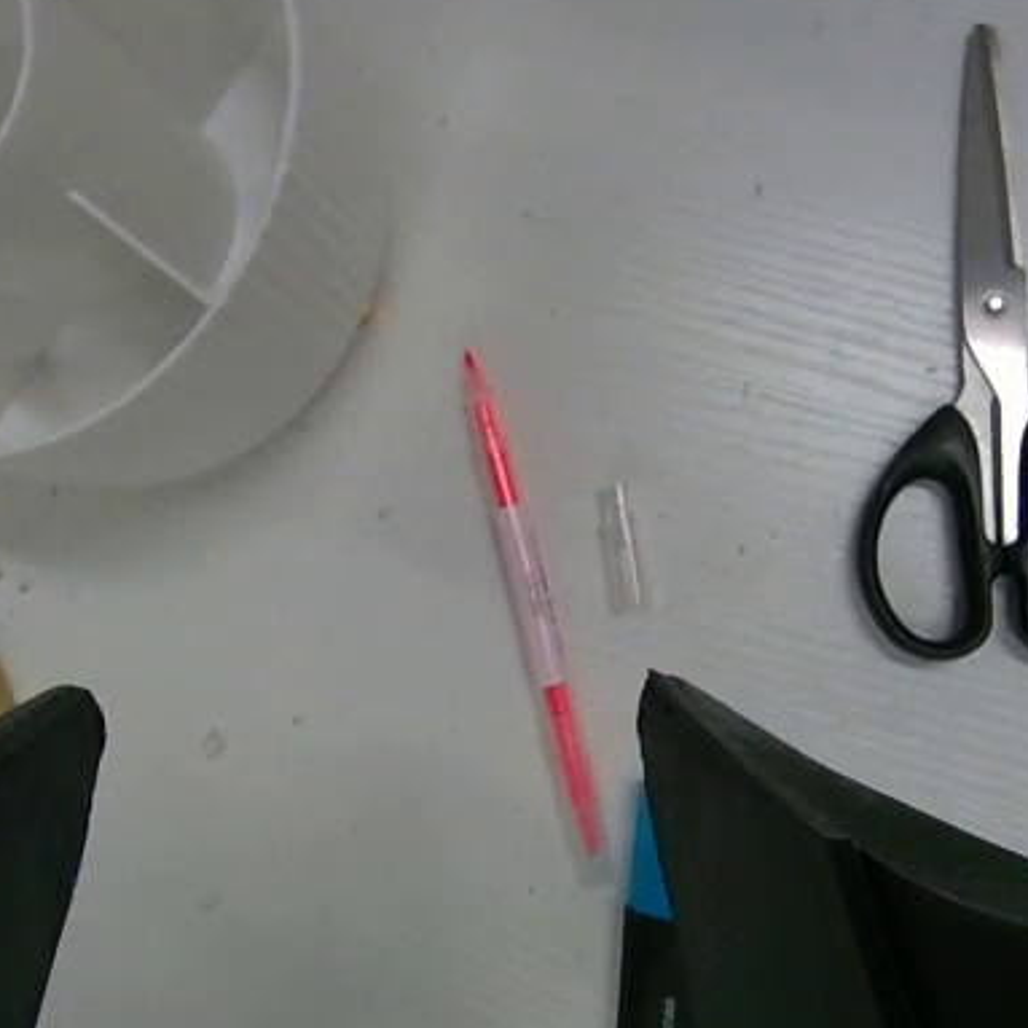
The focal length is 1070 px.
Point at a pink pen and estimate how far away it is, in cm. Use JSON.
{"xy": [522, 559], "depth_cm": 28.3}
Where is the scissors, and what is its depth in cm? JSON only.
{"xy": [999, 446], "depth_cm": 25.1}
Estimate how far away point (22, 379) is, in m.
0.286
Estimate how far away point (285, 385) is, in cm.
25.7
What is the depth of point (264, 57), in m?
0.273
